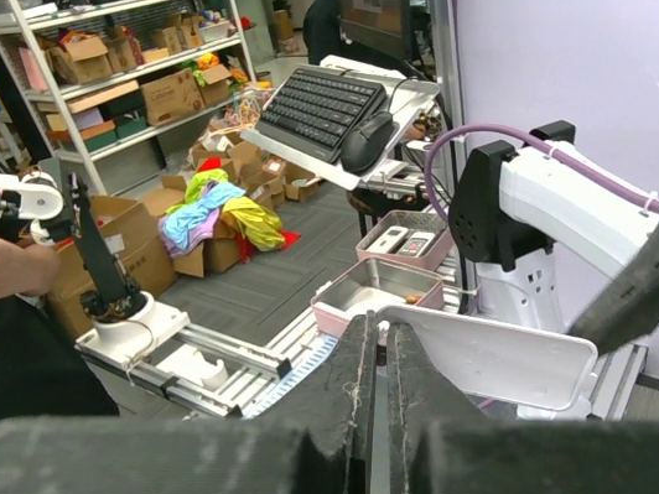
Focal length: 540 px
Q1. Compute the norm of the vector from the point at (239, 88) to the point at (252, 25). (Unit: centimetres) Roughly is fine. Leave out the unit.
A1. 58

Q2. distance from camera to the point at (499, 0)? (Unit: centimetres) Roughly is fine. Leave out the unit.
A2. 66

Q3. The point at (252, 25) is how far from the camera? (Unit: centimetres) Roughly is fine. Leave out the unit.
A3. 418

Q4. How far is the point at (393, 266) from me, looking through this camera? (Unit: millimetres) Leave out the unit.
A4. 1032

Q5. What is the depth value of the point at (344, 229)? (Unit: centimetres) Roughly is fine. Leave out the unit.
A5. 288

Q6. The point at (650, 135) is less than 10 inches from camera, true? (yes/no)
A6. No.

